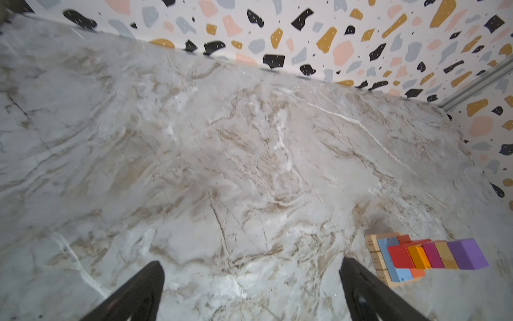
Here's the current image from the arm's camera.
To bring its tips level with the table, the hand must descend 17cm.
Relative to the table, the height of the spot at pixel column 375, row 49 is 8cm.
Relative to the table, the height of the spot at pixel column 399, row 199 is 0cm.
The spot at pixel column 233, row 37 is 3cm above the table.
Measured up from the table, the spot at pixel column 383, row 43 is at 10cm.
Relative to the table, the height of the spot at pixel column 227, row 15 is 7cm.
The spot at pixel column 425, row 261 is 8cm above the table.
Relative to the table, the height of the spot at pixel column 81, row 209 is 0cm.
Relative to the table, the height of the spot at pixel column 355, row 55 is 6cm.
